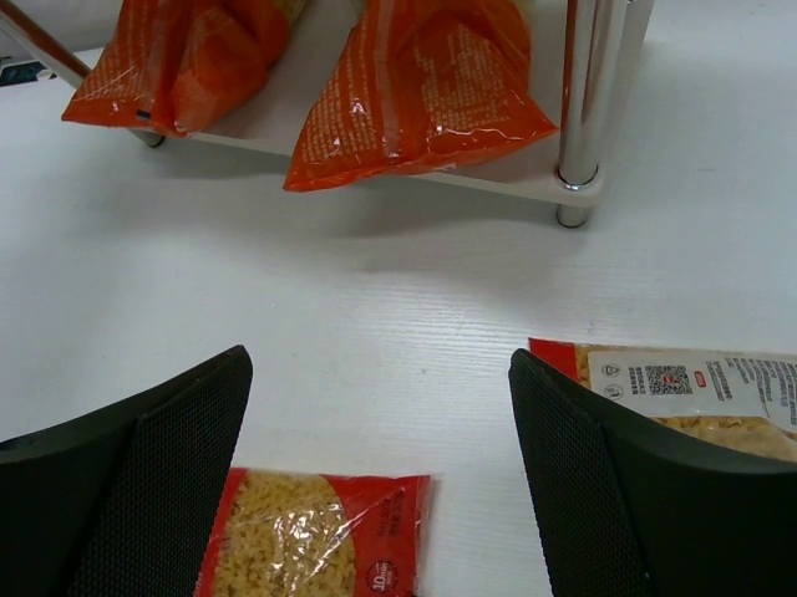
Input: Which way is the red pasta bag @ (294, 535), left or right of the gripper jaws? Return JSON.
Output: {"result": "left"}
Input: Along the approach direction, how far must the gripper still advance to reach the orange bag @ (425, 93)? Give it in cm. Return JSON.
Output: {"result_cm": 22.4}
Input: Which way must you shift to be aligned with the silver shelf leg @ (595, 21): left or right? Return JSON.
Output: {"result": "right"}
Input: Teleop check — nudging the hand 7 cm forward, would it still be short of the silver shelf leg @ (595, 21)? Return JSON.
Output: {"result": true}
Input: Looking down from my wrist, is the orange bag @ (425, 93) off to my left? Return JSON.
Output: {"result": false}
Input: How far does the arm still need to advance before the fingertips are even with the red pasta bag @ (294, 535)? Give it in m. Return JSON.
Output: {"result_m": 0.008}
